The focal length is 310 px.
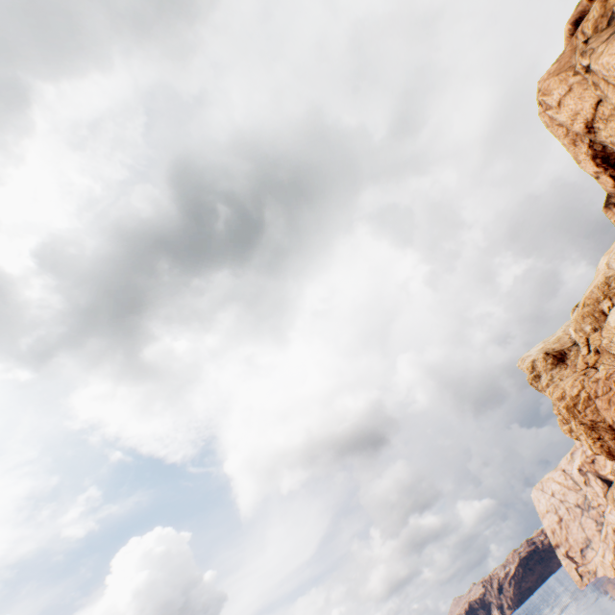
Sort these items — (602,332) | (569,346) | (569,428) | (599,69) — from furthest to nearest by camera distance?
(569,346) > (569,428) > (602,332) > (599,69)

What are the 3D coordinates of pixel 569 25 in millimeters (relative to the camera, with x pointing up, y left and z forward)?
(15449, -14344, 16844)

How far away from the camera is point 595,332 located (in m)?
53.9

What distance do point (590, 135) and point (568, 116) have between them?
4.72ft

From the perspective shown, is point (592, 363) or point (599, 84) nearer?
point (599, 84)

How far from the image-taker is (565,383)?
182ft

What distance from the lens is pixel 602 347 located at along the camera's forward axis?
49.6 metres

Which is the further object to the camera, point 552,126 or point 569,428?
point 569,428

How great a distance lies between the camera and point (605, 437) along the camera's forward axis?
4809 cm

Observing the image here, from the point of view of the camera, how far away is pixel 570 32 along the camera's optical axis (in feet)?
56.3

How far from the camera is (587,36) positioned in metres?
13.3

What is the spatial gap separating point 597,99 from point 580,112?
799 mm

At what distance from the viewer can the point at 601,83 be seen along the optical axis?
432 inches

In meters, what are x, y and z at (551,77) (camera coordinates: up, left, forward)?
(10.57, -11.19, 14.12)

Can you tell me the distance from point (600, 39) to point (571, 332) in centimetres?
6248

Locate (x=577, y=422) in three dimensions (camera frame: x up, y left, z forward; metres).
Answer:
(-18.77, -44.05, 50.25)

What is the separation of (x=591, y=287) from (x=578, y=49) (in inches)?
2227

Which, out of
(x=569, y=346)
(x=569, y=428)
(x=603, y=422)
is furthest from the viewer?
(x=569, y=346)

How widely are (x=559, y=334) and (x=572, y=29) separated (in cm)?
6571

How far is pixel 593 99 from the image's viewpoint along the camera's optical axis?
41.3 ft

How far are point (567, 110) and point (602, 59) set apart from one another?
12.5 ft

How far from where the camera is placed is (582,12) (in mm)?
16141
